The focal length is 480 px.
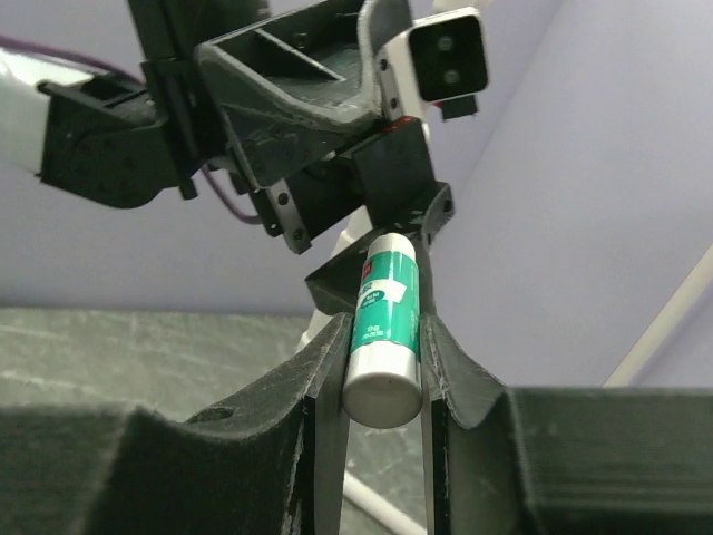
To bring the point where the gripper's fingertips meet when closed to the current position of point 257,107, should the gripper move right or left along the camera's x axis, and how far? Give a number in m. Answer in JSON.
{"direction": "left", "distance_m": 0.044}

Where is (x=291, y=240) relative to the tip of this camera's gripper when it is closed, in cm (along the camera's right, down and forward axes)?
(-4.1, -3.1, 9.0)

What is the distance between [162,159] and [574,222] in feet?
2.149

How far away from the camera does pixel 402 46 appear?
9.88 inches

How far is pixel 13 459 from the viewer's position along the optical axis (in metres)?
0.035

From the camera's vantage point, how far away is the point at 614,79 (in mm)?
705

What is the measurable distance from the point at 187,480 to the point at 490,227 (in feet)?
2.943

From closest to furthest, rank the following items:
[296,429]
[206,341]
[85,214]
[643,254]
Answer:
[296,429] → [643,254] → [85,214] → [206,341]

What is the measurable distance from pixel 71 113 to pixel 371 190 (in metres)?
0.168

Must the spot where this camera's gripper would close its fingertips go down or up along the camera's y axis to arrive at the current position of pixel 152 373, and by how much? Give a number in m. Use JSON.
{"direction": "down", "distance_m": 0.131}

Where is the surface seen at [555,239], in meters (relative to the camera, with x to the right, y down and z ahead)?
(0.332, -0.047, 0.774)

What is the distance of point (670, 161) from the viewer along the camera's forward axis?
627 mm

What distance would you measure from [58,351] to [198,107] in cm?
53.5

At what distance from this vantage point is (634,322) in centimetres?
65.2

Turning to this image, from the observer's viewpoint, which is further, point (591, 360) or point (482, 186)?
point (482, 186)

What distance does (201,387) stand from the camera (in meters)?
0.719

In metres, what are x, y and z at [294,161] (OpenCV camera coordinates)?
(-0.027, -0.047, 0.217)

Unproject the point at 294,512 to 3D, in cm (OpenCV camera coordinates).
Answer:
(-0.9, 3.6, 7.3)

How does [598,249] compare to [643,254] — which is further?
[598,249]

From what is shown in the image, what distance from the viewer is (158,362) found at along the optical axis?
0.727 metres

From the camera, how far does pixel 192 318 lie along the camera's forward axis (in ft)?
2.731

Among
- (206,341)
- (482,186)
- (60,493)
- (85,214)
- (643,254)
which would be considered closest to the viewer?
(60,493)

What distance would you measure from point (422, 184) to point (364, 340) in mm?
163

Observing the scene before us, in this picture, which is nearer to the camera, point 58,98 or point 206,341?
point 58,98

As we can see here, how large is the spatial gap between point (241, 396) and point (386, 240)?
9.5cm

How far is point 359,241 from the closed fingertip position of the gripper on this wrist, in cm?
9.9

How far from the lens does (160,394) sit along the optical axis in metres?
0.684
